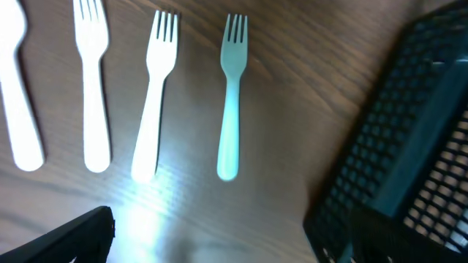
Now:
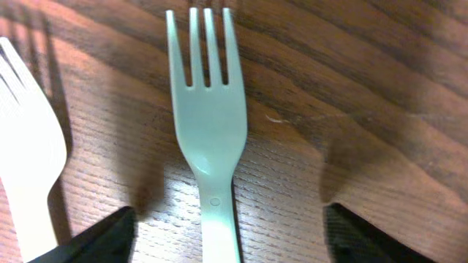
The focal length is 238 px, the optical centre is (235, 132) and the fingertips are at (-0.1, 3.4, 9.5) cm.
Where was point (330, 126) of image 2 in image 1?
[277, 66]
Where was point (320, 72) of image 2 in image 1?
[274, 45]
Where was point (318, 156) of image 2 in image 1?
[271, 77]
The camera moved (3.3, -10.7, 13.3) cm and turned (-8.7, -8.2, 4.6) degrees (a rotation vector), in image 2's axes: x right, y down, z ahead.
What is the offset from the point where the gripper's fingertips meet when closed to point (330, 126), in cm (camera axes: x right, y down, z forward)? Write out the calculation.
Match in image 1: (277, 66)
Lens distortion: small
Without the rotation = (277, 66) rotated by (8.7, 8.2, -4.6) degrees = (309, 17)
Parallax in y = 17 - 126 = -109 px
Pixels from centre = 17 - 132 = -115 px
Depth = (focal length * move down - pixels from centre * move ahead) / parallax = (238 * (-10.7) - (-115) * 13.3) / (-109) = (-2546.6 - (-1529.5)) / (-109) = -1017.1 / (-109) = 9.3 cm
Right of the camera = (x - centre x) * depth / focal length = (330 - 235) * 9.3 / 238 = 3.7 cm
Down from the camera = (y - centre y) * depth / focal length = (126 - 132) * 9.3 / 238 = -0.2 cm
Offset = (right, down, depth) - fingertips = (3.7, -0.2, 9.3) - (-0.1, 3.4, 9.5) = (3.8, -3.6, -0.2) cm
Between the fingers? no
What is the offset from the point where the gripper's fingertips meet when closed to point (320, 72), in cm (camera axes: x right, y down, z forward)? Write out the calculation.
Match in image 1: (274, 45)
Lens distortion: small
Without the rotation = (274, 45) rotated by (8.7, 8.2, -4.6) degrees = (305, -7)
Parallax in y = -7 - 72 = -79 px
Pixels from centre = -7 - 132 = -139 px
Depth = (focal length * move down - pixels from centre * move ahead) / parallax = (238 * (-10.7) - (-139) * 13.3) / (-79) = (-2546.6 - (-1848.7)) / (-79) = -697.9 / (-79) = 8.8 cm
Right of the camera = (x - centre x) * depth / focal length = (320 - 235) * 8.8 / 238 = 3.1 cm
Down from the camera = (y - centre y) * depth / focal length = (72 - 132) * 8.8 / 238 = -2.2 cm
Offset = (right, down, depth) - fingertips = (3.1, -2.2, 8.8) - (-0.1, 3.4, 9.5) = (3.2, -5.6, -0.7) cm
Between the fingers? no
